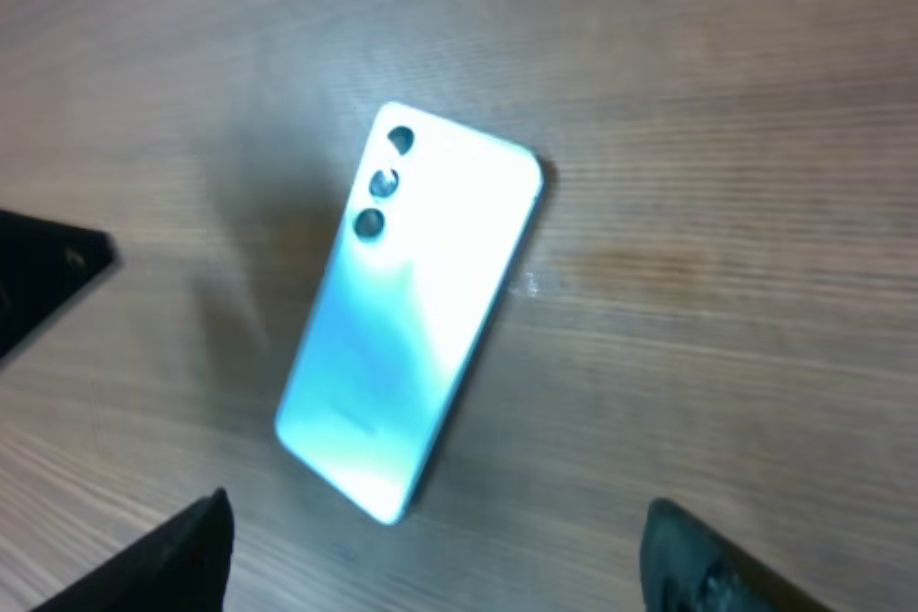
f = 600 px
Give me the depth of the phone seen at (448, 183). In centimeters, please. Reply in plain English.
The z-distance from the camera to the phone seen at (448, 183) is 21.3 cm.
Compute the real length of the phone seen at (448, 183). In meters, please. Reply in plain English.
The maximum extent of the phone seen at (448, 183) is roughly 0.146 m.
